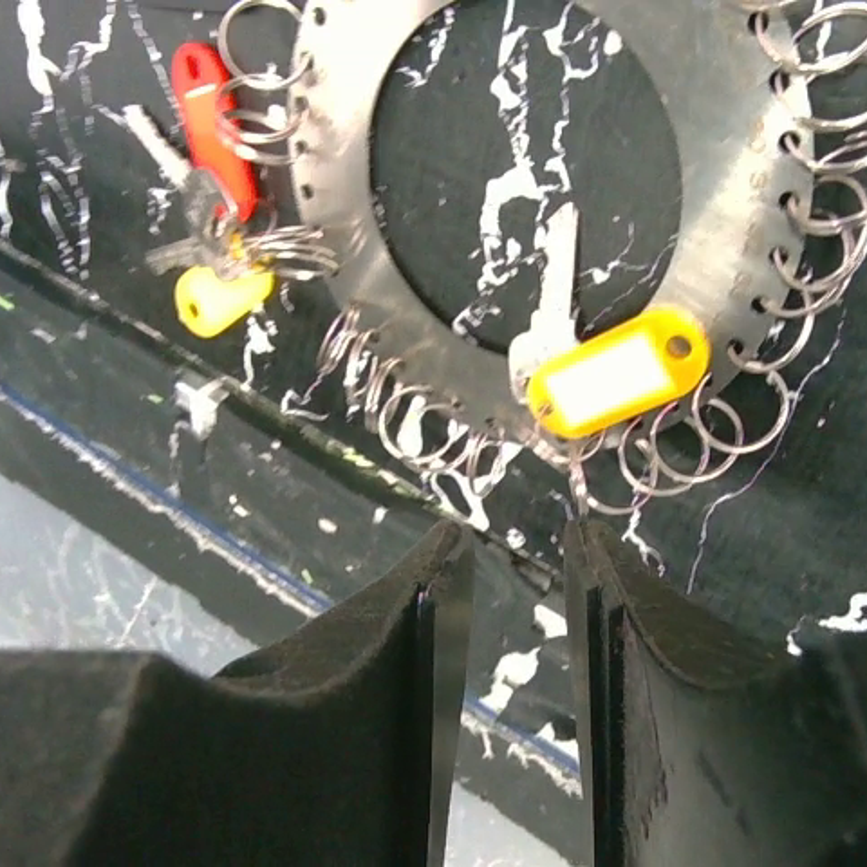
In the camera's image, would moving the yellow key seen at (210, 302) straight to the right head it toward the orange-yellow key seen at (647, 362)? Yes
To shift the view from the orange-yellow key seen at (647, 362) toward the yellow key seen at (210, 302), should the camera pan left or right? Left
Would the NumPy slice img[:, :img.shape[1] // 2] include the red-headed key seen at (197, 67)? Yes
